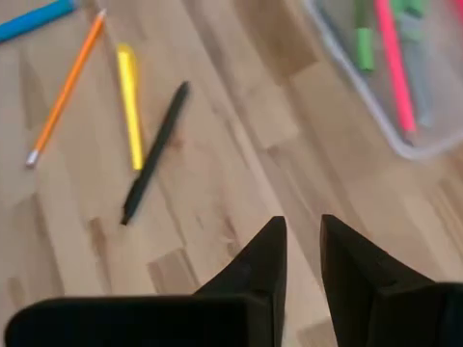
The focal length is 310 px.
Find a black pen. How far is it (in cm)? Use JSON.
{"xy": [135, 194], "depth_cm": 28.4}
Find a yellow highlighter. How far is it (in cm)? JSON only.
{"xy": [126, 59], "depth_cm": 31.0}
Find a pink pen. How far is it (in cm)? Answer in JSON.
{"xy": [386, 32], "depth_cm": 25.3}
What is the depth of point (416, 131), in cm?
23.9
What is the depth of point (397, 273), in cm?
6.4
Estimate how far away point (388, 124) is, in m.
0.248
